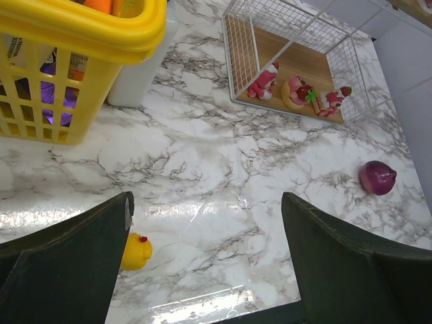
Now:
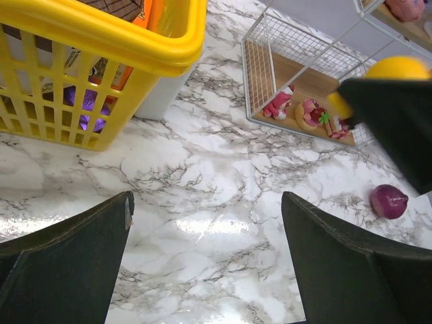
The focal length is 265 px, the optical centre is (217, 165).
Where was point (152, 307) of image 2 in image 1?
[141, 302]
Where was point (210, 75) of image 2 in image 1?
[190, 55]
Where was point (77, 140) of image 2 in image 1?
[47, 135]
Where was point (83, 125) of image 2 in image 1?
[49, 119]
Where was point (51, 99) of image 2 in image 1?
[4, 93]
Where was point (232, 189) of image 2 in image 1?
[218, 175]
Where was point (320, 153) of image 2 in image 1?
[308, 132]
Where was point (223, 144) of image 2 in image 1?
[206, 128]
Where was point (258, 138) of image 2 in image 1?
[243, 120]
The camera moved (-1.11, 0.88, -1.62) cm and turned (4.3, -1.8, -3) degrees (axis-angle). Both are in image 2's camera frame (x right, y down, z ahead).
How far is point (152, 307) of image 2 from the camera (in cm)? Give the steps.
Match in image 1: (141, 302)
Lens distortion: small
With the camera's turn undone = (141, 302) rotated by (-4.3, 1.8, 3) degrees = (139, 323)
Disparity in y = 323 - 307 = 16 px
Pixels from centre = 323 - 165 = 158 px
Depth = (focal length * move down - pixels from centre * move ahead) / disparity = (265 * 0.88 - 158 * (-1.62)) / 16 = (233.2 - (-255.96)) / 16 = 489.16 / 16 = 30.6 cm
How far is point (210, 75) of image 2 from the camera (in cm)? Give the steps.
Match in image 1: (190, 55)
Lens distortion: small
With the camera's turn undone = (190, 55) rotated by (-4.3, 1.8, 3) degrees = (204, 77)
Disparity in x = 204 - 210 = -6 px, too small to triangulate
Depth by eye: about 49.0 cm
